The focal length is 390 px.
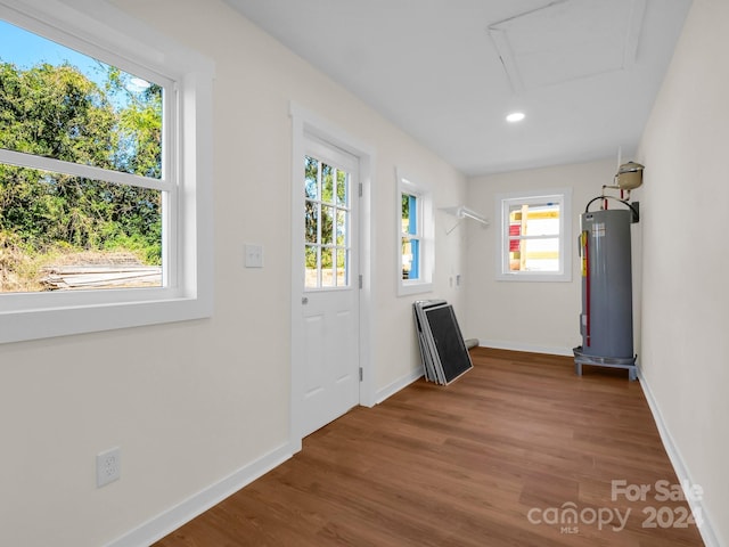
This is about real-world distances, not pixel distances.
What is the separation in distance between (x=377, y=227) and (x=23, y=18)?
2.43 metres

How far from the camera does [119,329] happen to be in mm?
1514

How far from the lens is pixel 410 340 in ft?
12.8

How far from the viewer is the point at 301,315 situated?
2.43 meters

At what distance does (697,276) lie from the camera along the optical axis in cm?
183

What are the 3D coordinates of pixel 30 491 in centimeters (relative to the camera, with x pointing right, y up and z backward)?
(-111, -73, -129)

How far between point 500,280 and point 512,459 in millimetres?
3431

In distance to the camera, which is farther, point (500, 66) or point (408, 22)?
point (500, 66)

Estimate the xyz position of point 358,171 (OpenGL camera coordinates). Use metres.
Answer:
(-0.05, 0.85, -3.21)

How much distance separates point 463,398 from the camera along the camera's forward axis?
339 cm

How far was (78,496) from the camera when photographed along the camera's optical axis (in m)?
1.40

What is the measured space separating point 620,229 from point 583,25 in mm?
2388

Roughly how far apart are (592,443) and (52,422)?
2873 millimetres

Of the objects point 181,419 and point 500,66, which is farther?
point 500,66

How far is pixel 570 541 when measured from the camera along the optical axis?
162cm

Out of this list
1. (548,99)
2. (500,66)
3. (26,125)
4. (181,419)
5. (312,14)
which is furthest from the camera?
(548,99)

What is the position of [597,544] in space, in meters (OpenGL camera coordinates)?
(0.96, -1.12, -1.60)

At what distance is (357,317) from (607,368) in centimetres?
313

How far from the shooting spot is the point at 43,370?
132 centimetres

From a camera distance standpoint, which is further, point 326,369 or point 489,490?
point 326,369

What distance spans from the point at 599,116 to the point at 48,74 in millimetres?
3852

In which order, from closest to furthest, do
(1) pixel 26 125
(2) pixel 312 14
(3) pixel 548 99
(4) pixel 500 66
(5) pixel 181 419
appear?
1. (1) pixel 26 125
2. (5) pixel 181 419
3. (2) pixel 312 14
4. (4) pixel 500 66
5. (3) pixel 548 99

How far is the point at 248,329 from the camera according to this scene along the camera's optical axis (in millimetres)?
2084
